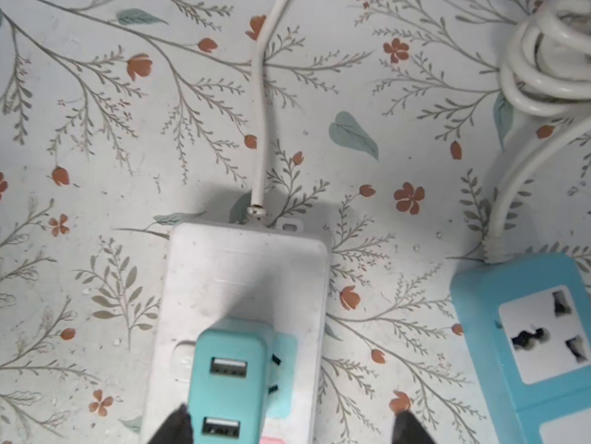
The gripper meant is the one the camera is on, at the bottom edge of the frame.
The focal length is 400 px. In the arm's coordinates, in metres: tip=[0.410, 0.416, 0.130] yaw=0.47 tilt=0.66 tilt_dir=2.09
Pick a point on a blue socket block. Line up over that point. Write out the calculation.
Blue socket block: at (232, 364)
Where the gripper would land: (296, 364)
Offset right in the image ≈ -0.021 m
Offset up in the image ≈ 0.007 m
Image right, in the arm's axes = (cos(yaw), sin(yaw)) = (cos(0.47), sin(0.47)) = (0.892, 0.453)
Image up, in the arm's axes = (-sin(yaw), cos(yaw)) = (-0.453, 0.892)
Move = offset right · image right + offset up · image up = -0.021 · (0.892, 0.453) + 0.007 · (-0.453, 0.892) = (-0.022, -0.003) m
New position = tip + move = (0.410, 0.416) + (-0.022, -0.003) = (0.388, 0.413) m
Length of the move = √((-0.022)² + (-0.003)²) = 0.022 m
Lined up to begin with (within 0.02 m)? 0.022 ≥ 0.02, so no
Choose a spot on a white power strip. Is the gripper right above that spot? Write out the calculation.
White power strip: at (248, 273)
Where the gripper would land: (296, 364)
Offset right in the image ≈ -0.022 m
Offset up in the image ≈ 0.038 m
Image right, in the arm's axes = (cos(yaw), sin(yaw)) = (cos(0.47), sin(0.47)) = (0.892, 0.453)
Image up, in the arm's axes = (-sin(yaw), cos(yaw)) = (-0.453, 0.892)
Move = offset right · image right + offset up · image up = -0.022 · (0.892, 0.453) + 0.038 · (-0.453, 0.892) = (-0.037, 0.024) m
New position = tip + move = (0.410, 0.416) + (-0.037, 0.024) = (0.373, 0.440) m
Length of the move = √((-0.037)² + 0.024²) = 0.044 m
Lined up (within 0.02 m)? 0.044 ≥ 0.02, so no
